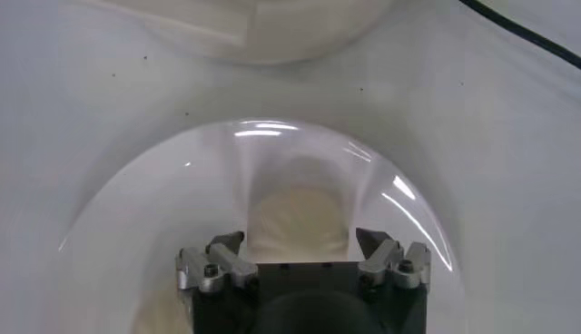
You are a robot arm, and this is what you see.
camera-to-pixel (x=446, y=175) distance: 26.9 centimetres
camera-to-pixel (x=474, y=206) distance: 26.9 centimetres
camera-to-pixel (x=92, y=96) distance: 25.3 centimetres
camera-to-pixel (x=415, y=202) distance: 24.8 centimetres
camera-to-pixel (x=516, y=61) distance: 28.3 centimetres
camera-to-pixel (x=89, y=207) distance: 22.1 centimetres
